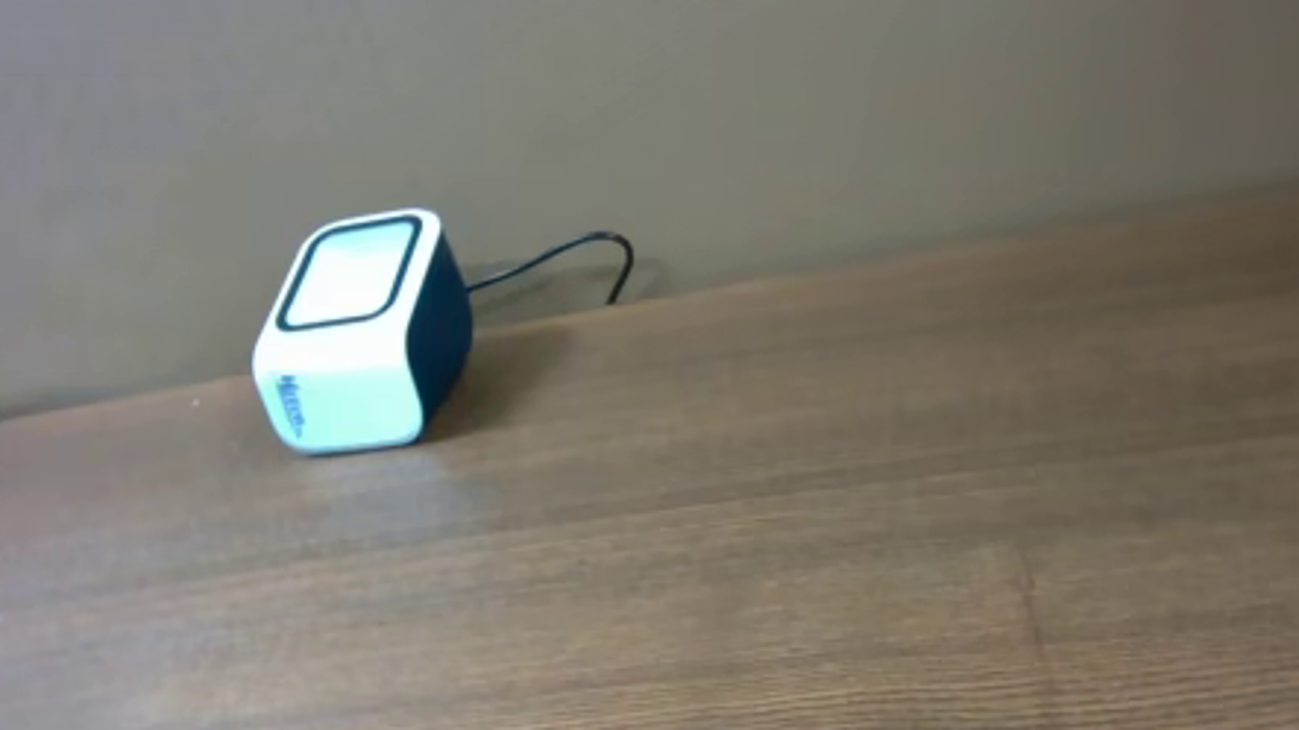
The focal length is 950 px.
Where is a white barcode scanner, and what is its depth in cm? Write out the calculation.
Location: (359, 356)
Endpoints: (252, 351), (469, 315)
Span in the image = √((469 − 252)² + (351 − 315)²) = 220 px
Real span ≈ 11.3 cm
Distance from the camera = focal length × real span / span in the image = 950 × 11.3 / 220 = 48.8 cm
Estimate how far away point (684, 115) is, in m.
0.549
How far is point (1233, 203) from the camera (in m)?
0.546
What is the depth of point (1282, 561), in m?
0.312
